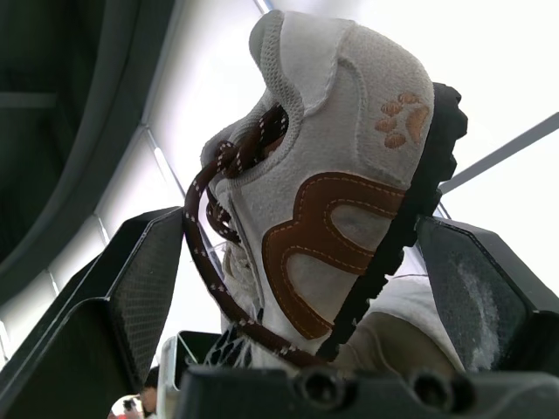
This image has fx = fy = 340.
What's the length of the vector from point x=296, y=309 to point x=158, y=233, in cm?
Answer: Approximately 4.9 cm.
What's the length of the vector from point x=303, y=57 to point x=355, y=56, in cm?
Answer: Approximately 1.5 cm.
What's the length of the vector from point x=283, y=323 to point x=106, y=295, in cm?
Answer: Approximately 5.8 cm.
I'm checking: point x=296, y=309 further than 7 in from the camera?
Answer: no
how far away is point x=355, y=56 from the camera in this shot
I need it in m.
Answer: I'd estimate 0.094 m.
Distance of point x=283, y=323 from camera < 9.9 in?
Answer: yes
